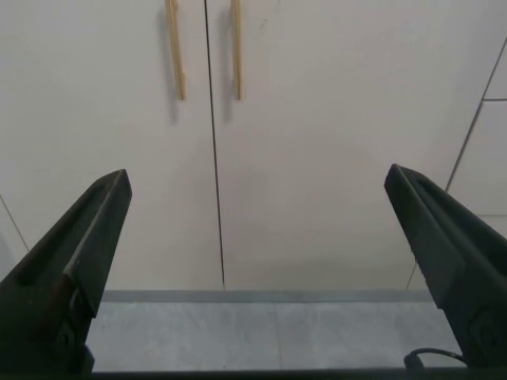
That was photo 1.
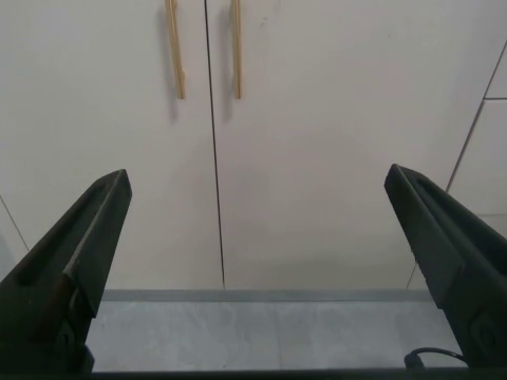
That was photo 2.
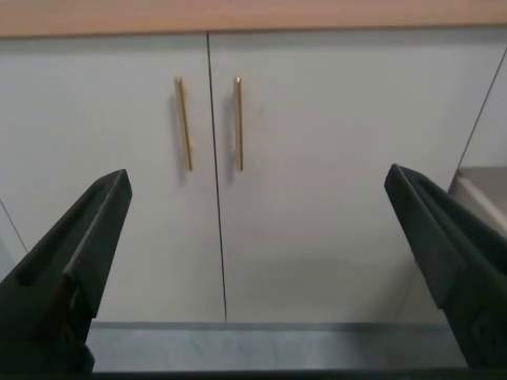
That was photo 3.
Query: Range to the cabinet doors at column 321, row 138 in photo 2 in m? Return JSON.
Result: {"answer_m": 0.500}
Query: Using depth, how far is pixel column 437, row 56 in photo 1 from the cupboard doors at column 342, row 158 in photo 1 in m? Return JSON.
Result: {"answer_m": 0.175}
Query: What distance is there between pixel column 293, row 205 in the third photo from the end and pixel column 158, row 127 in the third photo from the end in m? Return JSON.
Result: {"answer_m": 0.248}
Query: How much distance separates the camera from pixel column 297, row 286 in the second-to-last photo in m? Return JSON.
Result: {"answer_m": 0.700}
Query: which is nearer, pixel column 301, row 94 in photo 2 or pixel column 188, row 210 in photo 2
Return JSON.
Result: {"answer": "pixel column 301, row 94 in photo 2"}
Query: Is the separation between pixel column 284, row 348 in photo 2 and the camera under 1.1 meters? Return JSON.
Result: {"answer": true}
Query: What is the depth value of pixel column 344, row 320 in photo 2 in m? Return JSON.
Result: {"answer_m": 0.736}
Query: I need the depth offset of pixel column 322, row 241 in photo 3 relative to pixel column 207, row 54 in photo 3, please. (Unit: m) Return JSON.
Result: {"answer_m": 0.198}
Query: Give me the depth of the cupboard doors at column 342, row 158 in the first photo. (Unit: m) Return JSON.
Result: {"answer_m": 0.524}
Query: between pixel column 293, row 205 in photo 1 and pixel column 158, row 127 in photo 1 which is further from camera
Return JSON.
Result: {"answer": "pixel column 293, row 205 in photo 1"}
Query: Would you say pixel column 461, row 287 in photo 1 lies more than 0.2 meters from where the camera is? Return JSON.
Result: {"answer": false}
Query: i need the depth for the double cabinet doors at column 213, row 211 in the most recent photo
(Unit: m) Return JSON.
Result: {"answer_m": 0.567}
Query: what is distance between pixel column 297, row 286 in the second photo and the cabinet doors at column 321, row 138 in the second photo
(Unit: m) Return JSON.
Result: {"answer_m": 0.336}
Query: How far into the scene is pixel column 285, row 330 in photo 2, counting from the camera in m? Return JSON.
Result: {"answer_m": 0.716}
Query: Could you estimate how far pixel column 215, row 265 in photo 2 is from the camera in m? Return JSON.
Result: {"answer_m": 0.656}
